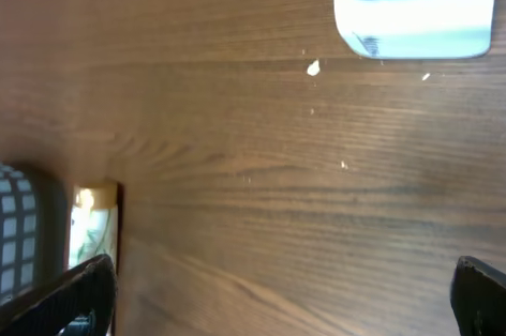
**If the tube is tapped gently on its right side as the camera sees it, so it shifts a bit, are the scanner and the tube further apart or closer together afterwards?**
further apart

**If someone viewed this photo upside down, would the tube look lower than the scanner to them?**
no

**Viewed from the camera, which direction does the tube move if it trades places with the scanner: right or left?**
right

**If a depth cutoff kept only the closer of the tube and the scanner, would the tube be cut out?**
yes

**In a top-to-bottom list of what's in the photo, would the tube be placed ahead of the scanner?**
no

